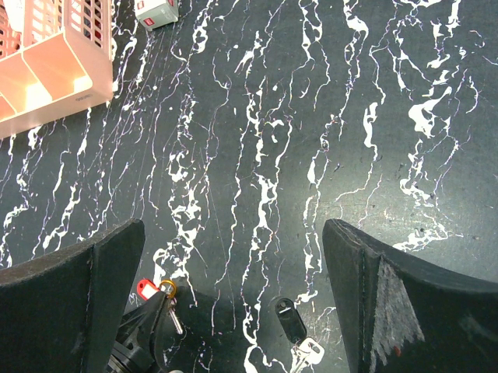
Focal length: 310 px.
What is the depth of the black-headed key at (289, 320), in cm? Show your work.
True size ≈ 2.3 cm
Edges: (281, 325), (300, 316)
Size in the image = sqrt((300 - 281)^2 + (325 - 316)^2) = 21 px
Distance = focal length * true size / size in the image = 310 * 2.3 / 21 = 34.0 cm
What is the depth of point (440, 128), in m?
0.32
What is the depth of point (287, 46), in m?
0.39
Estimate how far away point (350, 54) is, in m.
0.36
